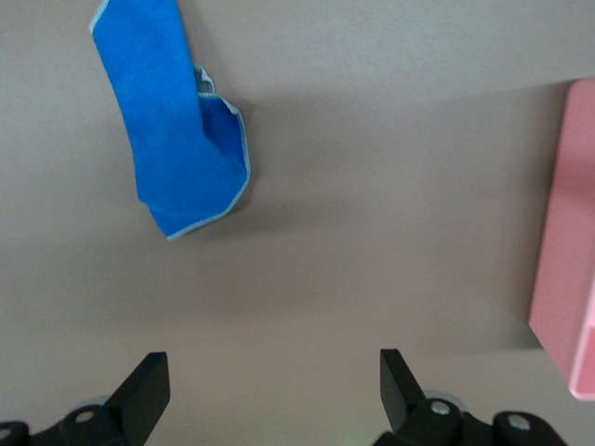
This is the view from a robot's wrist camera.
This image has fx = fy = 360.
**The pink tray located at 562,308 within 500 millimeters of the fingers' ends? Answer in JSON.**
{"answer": true}

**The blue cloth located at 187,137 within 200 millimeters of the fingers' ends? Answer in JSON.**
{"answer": false}

